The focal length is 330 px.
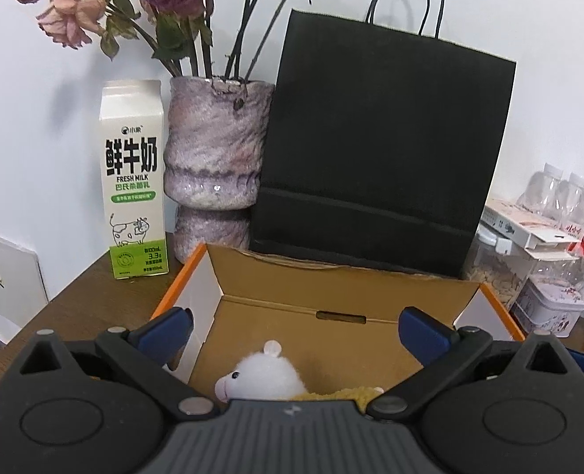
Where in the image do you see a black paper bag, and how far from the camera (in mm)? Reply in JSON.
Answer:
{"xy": [379, 146], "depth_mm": 326}

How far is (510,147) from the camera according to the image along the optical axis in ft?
1.30

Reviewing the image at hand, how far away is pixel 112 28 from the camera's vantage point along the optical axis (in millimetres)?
250

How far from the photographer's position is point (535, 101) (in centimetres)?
35.9

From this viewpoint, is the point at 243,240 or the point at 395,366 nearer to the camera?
the point at 395,366

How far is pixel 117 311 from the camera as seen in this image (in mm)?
319

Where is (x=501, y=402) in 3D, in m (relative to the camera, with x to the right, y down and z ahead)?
(0.044, 0.035, 0.053)

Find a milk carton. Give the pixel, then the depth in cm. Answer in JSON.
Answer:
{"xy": [133, 181], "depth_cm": 32.7}

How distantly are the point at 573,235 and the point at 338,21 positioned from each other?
18.09 inches

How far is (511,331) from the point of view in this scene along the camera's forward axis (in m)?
0.27

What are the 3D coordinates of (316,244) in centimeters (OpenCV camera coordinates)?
(2.7, 0.9, 37.7)

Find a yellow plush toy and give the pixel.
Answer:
[342, 394]

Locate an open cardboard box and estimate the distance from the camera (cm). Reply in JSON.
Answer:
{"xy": [340, 287], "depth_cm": 35.4}

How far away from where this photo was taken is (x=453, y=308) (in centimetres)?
35.8

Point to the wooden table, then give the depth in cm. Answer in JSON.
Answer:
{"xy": [74, 300], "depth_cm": 31.5}

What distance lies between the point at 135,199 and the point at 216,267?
119 millimetres

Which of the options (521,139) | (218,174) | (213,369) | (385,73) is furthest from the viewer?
(521,139)

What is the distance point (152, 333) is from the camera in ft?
0.35

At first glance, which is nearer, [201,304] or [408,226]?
[201,304]

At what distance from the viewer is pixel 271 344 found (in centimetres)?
25.5

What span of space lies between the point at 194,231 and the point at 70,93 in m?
0.37

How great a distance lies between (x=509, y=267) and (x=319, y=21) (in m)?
0.37

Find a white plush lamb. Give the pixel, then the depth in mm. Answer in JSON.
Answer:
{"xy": [264, 368], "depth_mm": 231}
